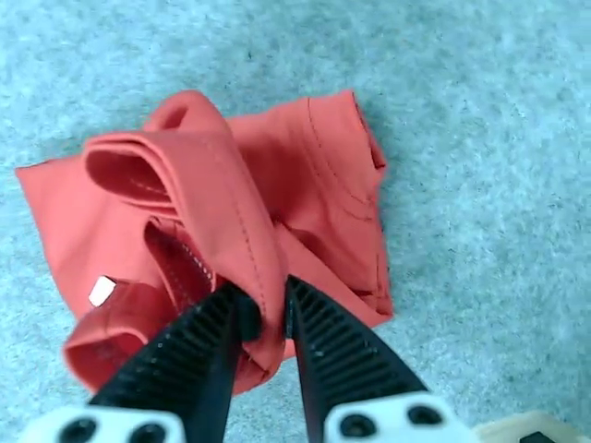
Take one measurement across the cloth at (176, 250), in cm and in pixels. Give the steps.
True size ~ 17.2 cm
Opposite edges: (56, 282), (377, 198)
Size in pixels = sqrt((377 - 56)**2 + (282 - 198)**2) = 332 px
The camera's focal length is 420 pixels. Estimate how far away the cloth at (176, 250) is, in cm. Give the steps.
Depth = focal length * true size / size in pixels = 420 * 17.2 / 332 = 21.8 cm
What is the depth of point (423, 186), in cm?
22.8
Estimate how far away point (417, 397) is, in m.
0.077
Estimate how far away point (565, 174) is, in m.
0.229
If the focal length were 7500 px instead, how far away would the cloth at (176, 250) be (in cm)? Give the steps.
Depth = focal length * true size / size in pixels = 7500 * 17.2 / 332 = 388.6 cm
